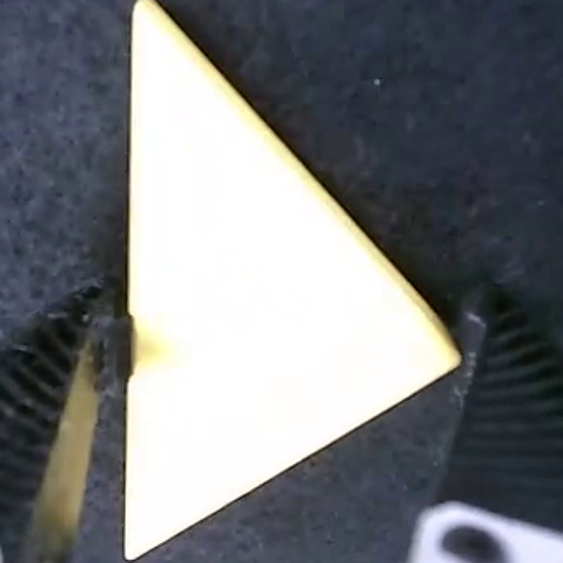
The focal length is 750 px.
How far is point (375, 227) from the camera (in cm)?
11.0
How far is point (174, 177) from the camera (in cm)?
10.6
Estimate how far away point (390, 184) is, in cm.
10.7
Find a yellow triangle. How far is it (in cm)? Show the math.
Location: (283, 332)
Opposite edges: (130, 278), (407, 283)
Apparent span = sqrt((407 - 130)**2 + (283 - 278)**2) = 277 px
True span ~ 4.1 cm
Distance from the camera = focal length * true span / apparent span = 750 * 4.1 / 277 = 11.1 cm
